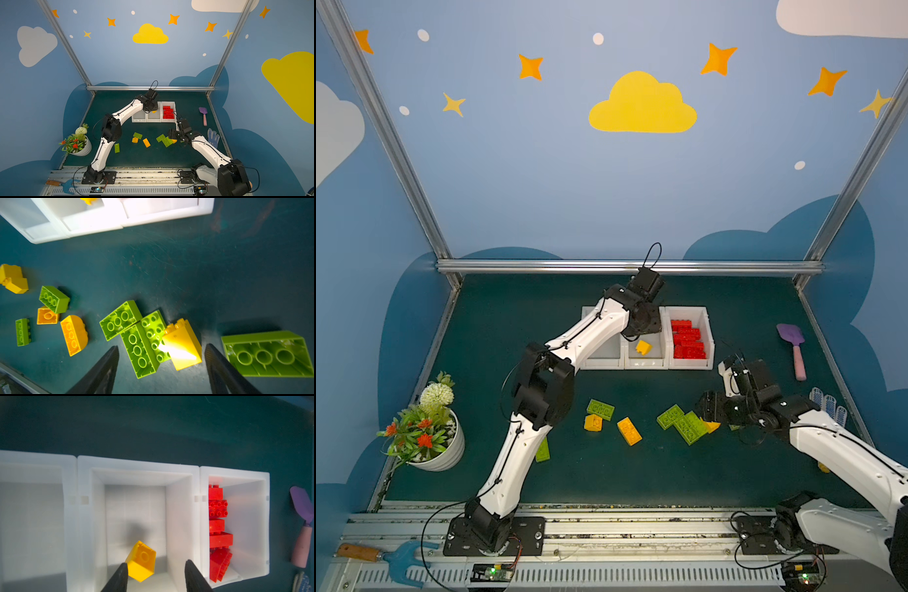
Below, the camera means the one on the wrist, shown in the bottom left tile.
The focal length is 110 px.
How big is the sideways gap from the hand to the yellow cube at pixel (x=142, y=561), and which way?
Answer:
1.2 cm left.
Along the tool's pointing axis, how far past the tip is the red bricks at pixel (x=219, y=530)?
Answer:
Roughly 9.0 cm.
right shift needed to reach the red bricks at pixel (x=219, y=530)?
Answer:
Yes.
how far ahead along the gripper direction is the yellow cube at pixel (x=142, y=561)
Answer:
Roughly 1.8 cm.
